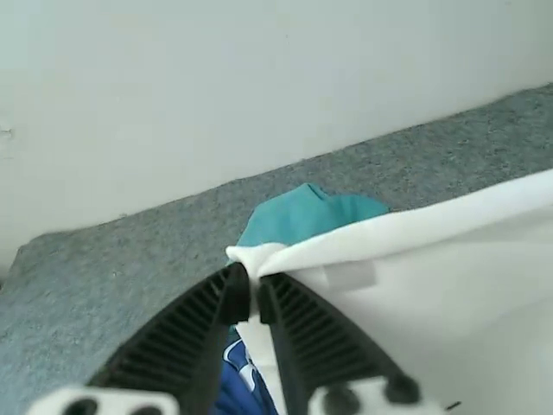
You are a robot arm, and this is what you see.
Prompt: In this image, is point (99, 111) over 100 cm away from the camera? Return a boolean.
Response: False

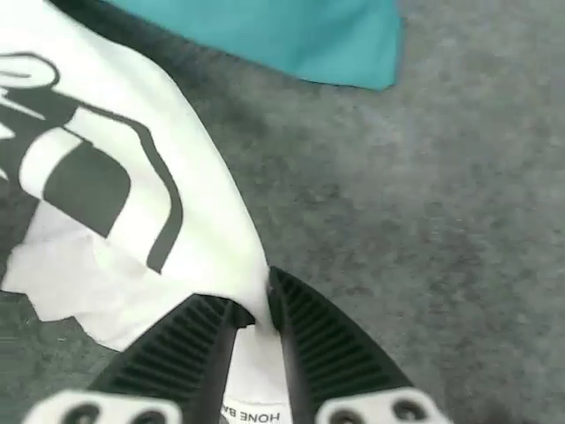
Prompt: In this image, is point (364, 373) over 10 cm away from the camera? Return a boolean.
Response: False

